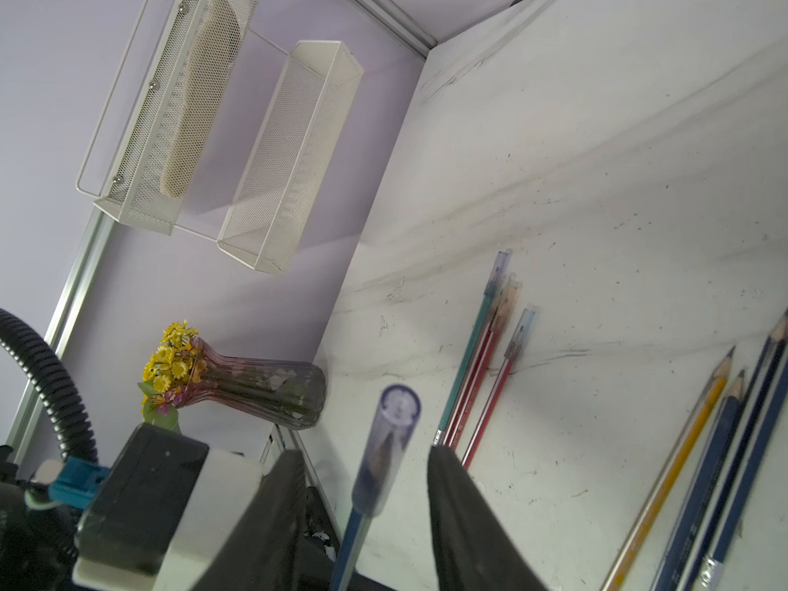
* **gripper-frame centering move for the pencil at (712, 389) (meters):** right: 0.210, down: 0.075
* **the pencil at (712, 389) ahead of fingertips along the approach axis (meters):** 0.102
